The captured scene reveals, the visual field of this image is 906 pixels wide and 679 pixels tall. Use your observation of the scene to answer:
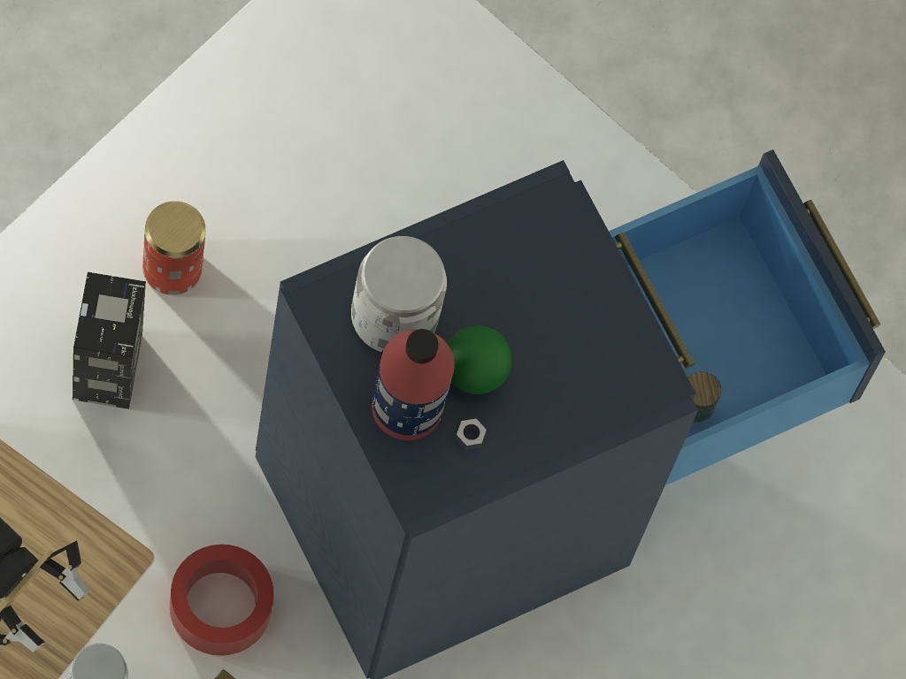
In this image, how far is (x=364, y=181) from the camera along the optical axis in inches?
184.84

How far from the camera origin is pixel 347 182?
4.693 meters

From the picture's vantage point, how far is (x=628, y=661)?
452.7 centimetres

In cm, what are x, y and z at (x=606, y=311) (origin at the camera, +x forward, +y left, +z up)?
(411.6, -15.1, 2.7)

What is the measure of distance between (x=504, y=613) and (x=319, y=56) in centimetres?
69.9

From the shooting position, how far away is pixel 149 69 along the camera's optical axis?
5.643m

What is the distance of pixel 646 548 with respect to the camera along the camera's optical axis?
457.4cm

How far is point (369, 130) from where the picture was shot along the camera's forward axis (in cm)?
471.7

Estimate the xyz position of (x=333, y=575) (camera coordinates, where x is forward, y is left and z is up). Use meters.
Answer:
(4.427, 0.126, -0.250)

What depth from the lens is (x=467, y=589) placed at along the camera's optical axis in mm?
4309

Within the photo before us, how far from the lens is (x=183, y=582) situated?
446.2 cm

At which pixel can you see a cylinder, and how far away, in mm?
(705, 393), 4392 mm

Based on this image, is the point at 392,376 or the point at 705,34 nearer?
the point at 392,376

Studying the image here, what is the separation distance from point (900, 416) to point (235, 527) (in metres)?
0.753

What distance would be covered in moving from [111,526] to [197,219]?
34.6cm

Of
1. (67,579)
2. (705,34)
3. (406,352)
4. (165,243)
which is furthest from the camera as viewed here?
(705,34)

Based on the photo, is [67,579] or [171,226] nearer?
[67,579]

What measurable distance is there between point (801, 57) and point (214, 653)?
5.337 feet
